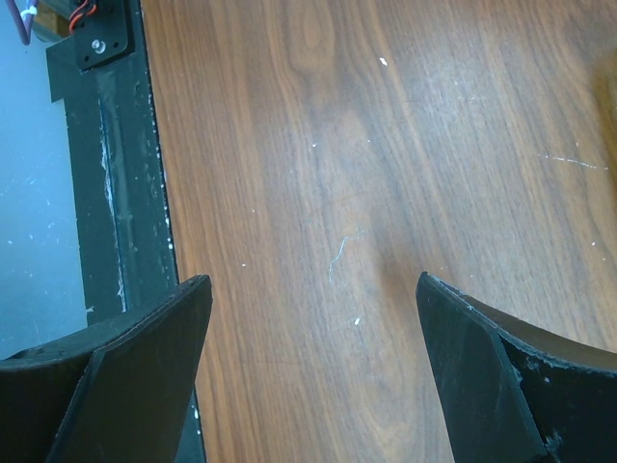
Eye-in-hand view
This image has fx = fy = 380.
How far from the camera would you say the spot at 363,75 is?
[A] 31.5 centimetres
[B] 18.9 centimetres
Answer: A
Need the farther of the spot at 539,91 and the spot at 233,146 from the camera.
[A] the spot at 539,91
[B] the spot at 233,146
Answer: B
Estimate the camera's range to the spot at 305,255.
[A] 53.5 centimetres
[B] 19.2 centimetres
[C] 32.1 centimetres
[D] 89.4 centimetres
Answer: C
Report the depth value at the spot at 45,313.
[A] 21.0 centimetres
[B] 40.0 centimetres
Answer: B
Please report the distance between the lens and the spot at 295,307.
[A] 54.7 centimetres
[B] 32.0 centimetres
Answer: B
